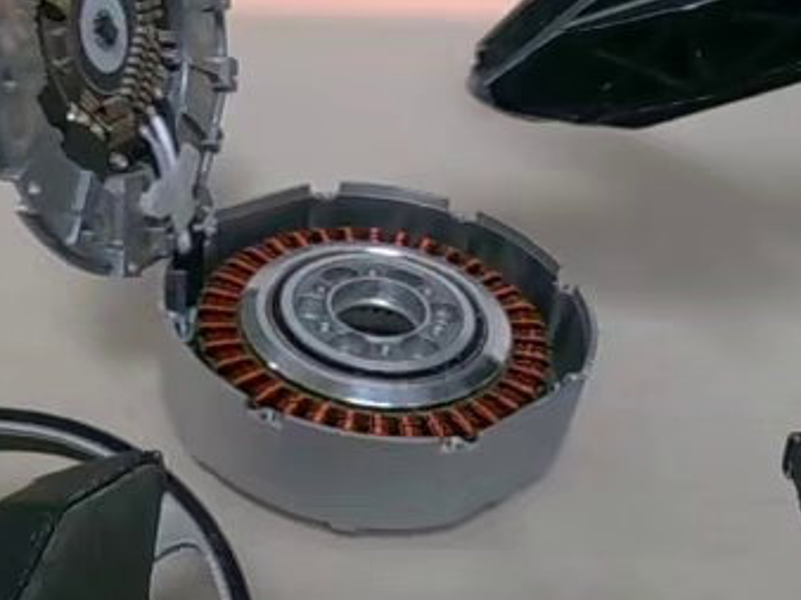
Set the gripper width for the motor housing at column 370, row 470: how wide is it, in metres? Maybe 0.077 m.
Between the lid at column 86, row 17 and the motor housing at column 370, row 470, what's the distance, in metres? Somewhere around 0.092 m.
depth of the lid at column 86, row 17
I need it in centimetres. I'd estimate 15.7 cm.
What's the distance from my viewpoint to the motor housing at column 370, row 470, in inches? I'd say 6.6 in.
